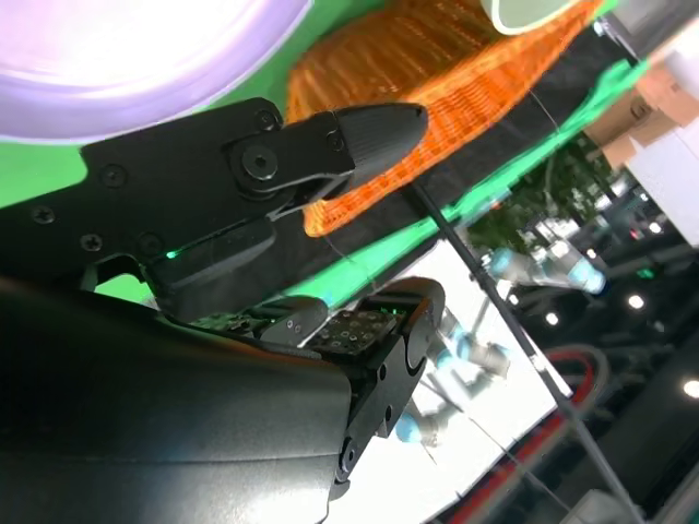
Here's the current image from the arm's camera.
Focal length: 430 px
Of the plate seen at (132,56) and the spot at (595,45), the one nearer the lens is the plate seen at (132,56).
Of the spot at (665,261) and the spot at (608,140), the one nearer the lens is the spot at (608,140).
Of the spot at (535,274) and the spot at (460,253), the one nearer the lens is the spot at (460,253).
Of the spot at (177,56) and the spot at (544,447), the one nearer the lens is the spot at (177,56).
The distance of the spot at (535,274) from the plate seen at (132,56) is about 1.6 metres.
